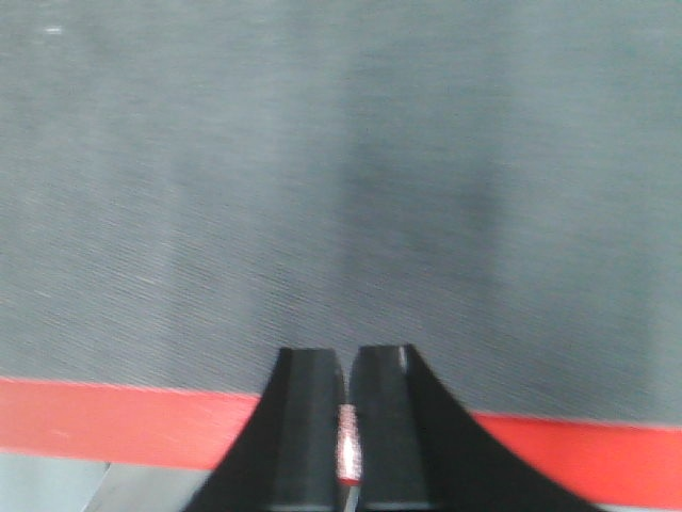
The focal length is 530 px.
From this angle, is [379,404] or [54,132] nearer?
[379,404]

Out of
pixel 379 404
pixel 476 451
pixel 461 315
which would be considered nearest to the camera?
pixel 476 451

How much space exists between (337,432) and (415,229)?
116mm

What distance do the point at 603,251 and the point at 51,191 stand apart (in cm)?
21.0

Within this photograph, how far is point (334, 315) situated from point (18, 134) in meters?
0.15

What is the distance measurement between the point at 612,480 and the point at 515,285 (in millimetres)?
75

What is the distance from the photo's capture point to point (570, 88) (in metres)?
0.19

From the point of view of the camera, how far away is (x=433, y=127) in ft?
0.65

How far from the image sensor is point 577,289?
189 millimetres

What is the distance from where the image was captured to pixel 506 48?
0.648 ft

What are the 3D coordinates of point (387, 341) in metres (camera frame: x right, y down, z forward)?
(0.017, 0.038, 0.194)

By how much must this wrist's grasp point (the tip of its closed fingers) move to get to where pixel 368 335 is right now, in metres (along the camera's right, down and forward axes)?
(0.010, 0.006, 0.074)

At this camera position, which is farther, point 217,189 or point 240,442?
point 217,189

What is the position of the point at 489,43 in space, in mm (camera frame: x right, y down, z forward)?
(56, -73, 198)

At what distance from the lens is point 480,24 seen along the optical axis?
0.654ft

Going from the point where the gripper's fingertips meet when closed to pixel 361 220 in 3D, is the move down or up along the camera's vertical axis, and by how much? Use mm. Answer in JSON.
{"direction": "up", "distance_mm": 37}

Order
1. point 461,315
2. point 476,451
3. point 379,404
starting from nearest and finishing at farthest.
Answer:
point 476,451 → point 379,404 → point 461,315

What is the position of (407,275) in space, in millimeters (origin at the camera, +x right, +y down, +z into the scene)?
(25, 14, 195)

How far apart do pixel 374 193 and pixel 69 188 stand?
0.12 m

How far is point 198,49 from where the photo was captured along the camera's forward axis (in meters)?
0.21

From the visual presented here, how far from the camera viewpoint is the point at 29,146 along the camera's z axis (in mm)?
212

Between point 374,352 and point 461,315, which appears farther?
point 461,315

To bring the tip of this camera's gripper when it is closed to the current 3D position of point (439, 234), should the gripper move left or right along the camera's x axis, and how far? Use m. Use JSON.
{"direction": "right", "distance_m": 0.037}

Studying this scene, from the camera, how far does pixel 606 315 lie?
0.19 metres

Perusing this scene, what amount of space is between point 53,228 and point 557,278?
7.57 inches

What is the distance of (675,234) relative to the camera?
0.19 m

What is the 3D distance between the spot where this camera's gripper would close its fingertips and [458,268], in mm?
87
